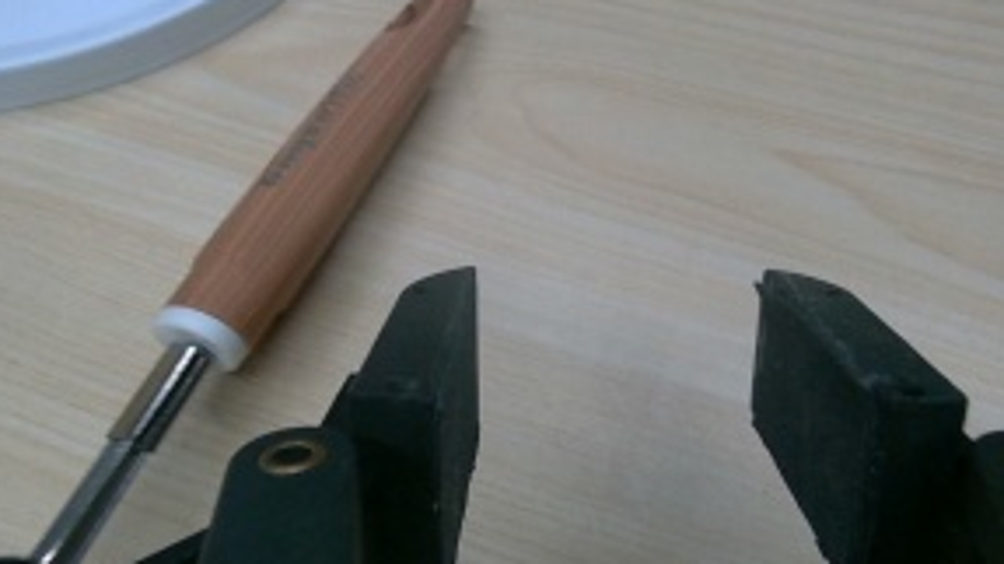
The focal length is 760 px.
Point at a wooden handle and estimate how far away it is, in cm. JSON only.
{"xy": [267, 246], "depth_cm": 15.1}
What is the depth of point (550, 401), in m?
0.154
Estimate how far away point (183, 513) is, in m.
0.143
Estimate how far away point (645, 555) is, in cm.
13.8
